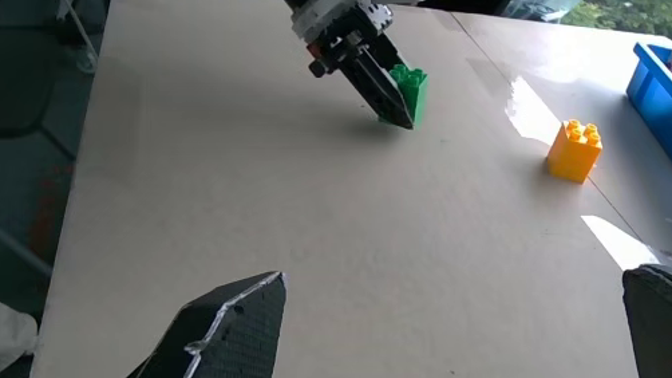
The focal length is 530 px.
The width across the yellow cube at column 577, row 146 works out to 0.038 metres.
